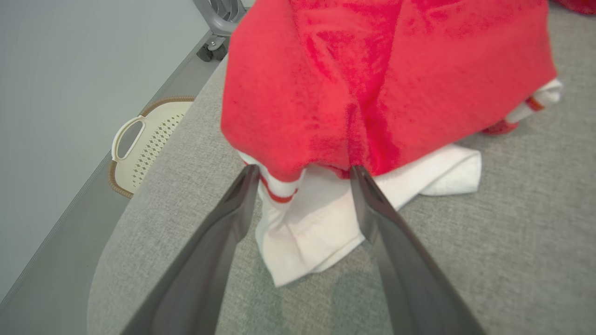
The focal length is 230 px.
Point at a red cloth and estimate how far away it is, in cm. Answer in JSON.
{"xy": [367, 79], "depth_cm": 10.9}
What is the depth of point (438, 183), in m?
0.100
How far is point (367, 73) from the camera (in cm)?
11.0
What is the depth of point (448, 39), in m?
0.097
